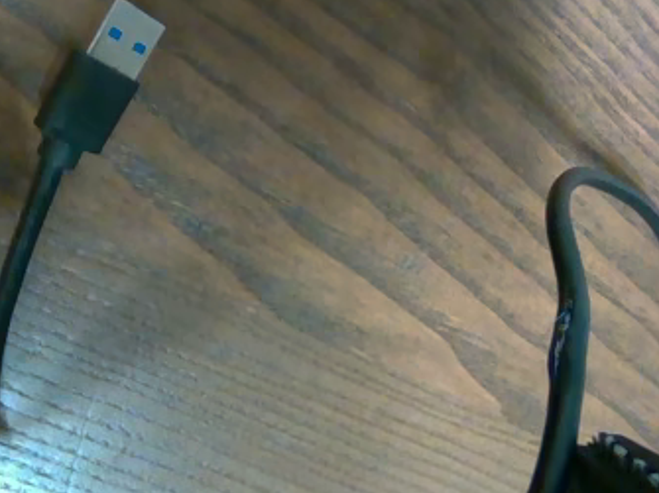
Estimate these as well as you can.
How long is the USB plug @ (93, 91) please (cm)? It's 3 centimetres long.
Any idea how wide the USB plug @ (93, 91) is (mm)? I'd say 14 millimetres.
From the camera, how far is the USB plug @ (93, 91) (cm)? Estimated at 13 centimetres.
